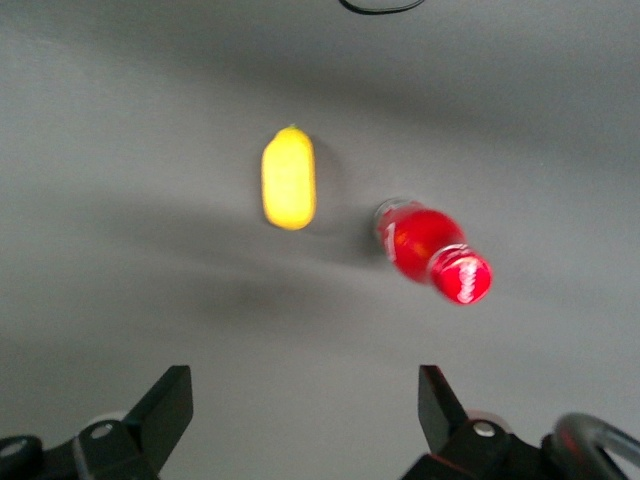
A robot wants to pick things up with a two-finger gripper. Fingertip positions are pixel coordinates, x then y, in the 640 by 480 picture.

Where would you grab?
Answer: [[410, 312], [466, 204]]

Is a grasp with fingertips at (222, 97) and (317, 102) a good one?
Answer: No

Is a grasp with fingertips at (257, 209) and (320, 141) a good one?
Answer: Yes

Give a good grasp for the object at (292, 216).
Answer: [[254, 178], [326, 177]]

